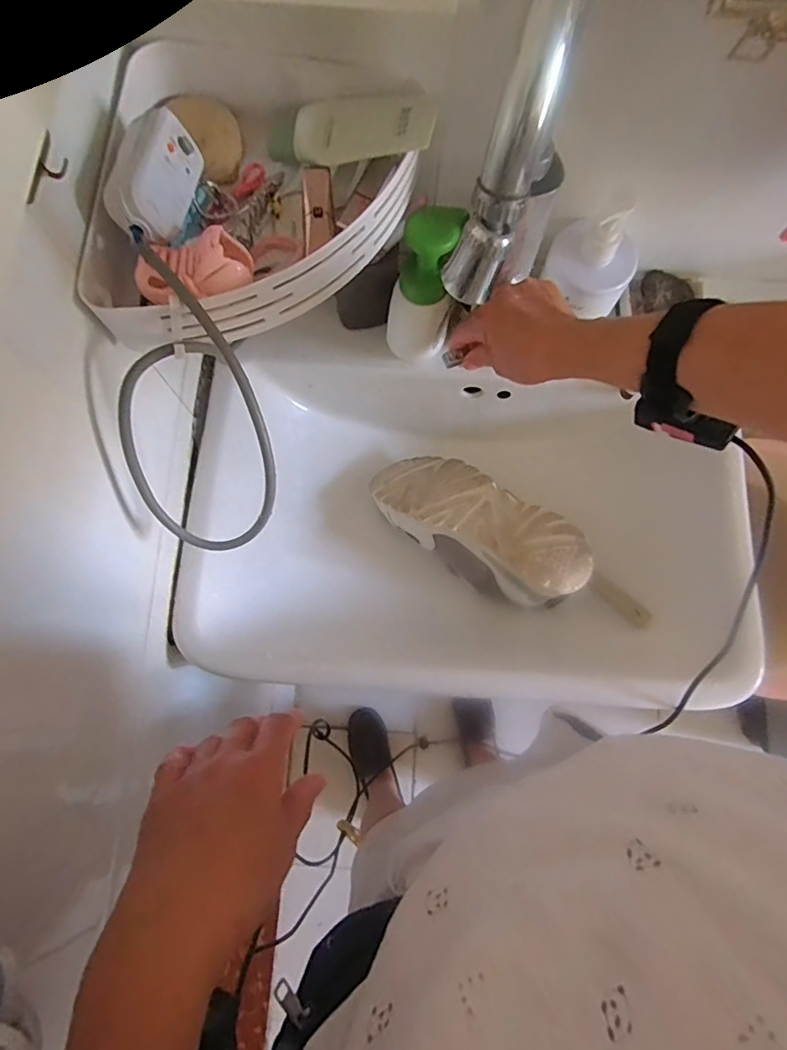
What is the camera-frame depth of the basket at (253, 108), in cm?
38.0
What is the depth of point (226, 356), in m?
0.361
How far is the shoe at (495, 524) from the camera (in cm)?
63.1
